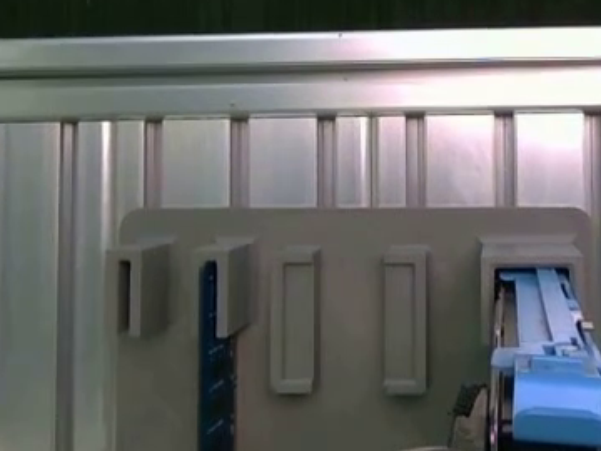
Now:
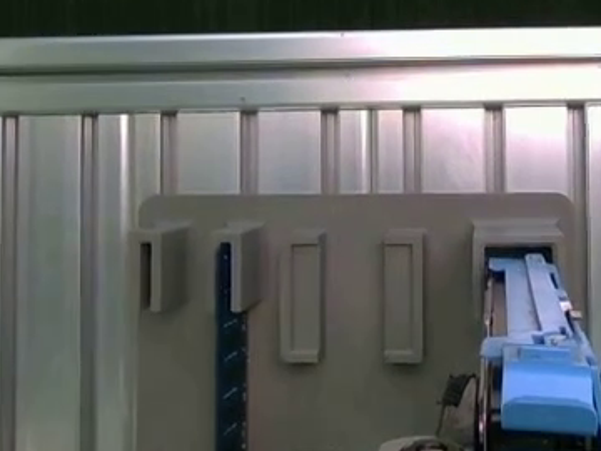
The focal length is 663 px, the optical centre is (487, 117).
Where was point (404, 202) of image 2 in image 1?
[406, 217]
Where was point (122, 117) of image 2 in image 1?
[104, 125]
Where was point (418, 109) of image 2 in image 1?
[422, 115]
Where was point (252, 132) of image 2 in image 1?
[243, 141]
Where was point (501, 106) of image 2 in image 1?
[512, 112]
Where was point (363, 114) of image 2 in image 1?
[362, 121]
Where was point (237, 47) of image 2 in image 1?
[227, 49]
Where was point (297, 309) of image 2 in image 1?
[290, 334]
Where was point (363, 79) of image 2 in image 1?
[363, 83]
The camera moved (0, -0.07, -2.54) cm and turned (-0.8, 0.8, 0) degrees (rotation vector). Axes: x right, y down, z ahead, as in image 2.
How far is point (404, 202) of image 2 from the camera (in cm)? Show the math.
Match in image 1: (406, 217)
Lens distortion: small
Without the rotation = (406, 217) rotated by (0.8, -0.8, 0) degrees = (397, 208)
Parallax in x = 397 - 404 = -7 px, too small to triangulate
Estimated depth ≈ 30.8 cm
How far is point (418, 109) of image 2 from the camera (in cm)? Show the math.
Match in image 1: (422, 115)
Lens distortion: small
Without the rotation = (422, 115) rotated by (0.8, -0.8, 0) degrees = (413, 106)
Parallax in x = 413 - 418 = -5 px, too small to triangulate
Estimated depth ≈ 31.8 cm
